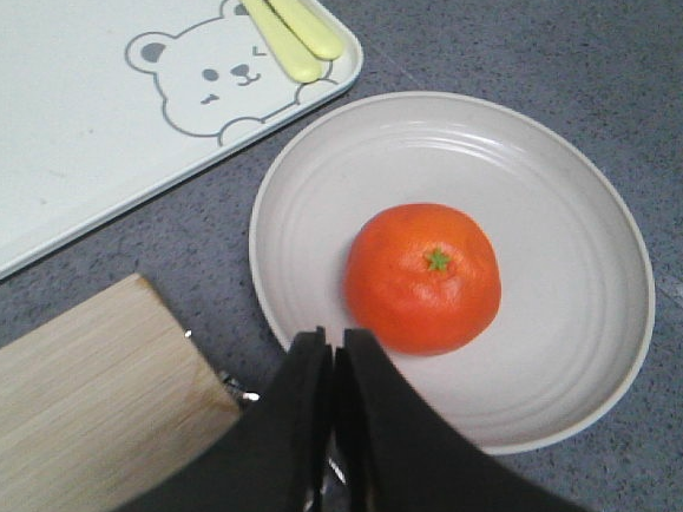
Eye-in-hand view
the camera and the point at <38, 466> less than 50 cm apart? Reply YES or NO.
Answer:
YES.
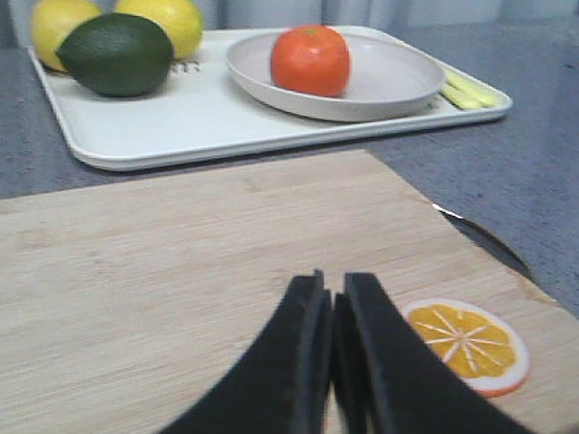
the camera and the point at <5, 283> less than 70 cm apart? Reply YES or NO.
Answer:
YES.
